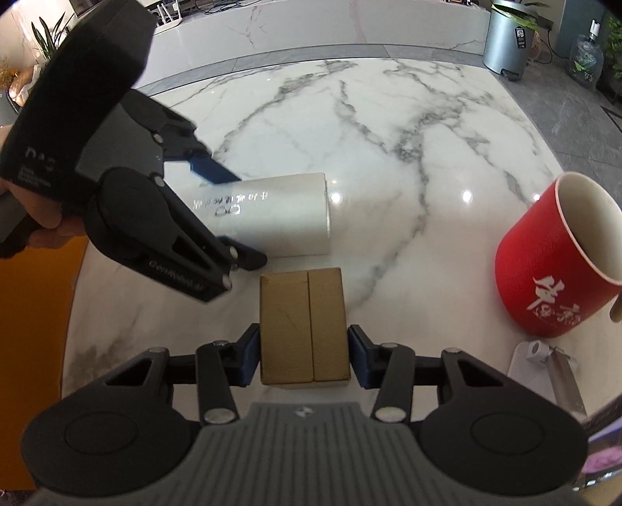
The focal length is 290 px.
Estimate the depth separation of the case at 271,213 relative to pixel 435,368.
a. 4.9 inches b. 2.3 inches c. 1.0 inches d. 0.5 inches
a
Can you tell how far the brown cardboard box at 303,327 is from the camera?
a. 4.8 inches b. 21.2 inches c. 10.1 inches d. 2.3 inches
a
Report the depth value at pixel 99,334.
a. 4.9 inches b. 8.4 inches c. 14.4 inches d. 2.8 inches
b
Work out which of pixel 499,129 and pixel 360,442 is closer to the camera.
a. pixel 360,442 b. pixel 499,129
a
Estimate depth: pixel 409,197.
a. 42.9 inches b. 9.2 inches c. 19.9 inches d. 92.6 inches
b
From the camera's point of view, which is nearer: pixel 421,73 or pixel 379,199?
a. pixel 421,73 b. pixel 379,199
b
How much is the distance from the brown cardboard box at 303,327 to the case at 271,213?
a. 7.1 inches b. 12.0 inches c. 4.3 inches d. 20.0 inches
c
